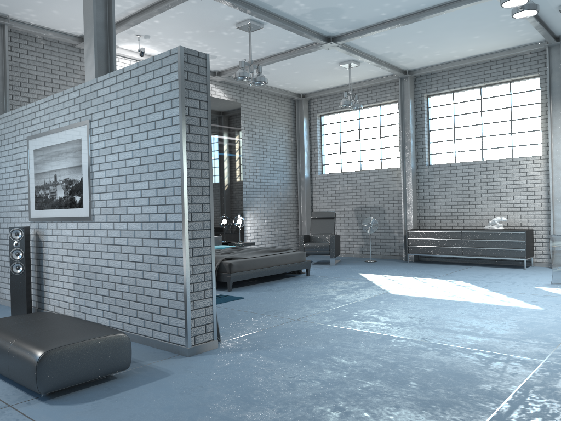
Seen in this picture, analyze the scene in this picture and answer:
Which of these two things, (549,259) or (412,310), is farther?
(549,259)

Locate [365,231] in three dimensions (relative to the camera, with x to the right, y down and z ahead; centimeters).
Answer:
(179, 45, 1028)

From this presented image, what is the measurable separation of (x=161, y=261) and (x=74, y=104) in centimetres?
213

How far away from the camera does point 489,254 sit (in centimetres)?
891

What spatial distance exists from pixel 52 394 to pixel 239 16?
18.8ft

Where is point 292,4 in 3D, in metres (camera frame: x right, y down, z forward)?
(0.16, -2.85, 6.72)

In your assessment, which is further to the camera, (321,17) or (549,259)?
(549,259)

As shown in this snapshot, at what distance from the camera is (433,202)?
33.3 feet

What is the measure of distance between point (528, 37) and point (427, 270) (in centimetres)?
437

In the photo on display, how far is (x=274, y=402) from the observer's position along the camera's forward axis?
2.94 m

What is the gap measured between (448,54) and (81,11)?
642 cm

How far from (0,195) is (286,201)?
666 centimetres

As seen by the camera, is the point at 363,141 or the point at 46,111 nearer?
the point at 46,111

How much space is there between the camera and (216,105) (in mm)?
9996

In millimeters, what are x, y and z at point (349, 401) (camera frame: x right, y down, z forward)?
(417, 1148, 2921)

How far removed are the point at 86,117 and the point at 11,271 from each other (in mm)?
1975

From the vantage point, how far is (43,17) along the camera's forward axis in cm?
696

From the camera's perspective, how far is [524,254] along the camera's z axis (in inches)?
336

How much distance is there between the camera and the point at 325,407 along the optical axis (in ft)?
9.35

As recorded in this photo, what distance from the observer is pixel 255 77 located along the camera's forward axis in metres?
7.49

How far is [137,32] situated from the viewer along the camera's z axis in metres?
7.61

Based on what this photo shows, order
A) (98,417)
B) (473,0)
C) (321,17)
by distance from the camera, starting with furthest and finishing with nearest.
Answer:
1. (321,17)
2. (473,0)
3. (98,417)

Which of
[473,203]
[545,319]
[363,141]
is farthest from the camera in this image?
[363,141]
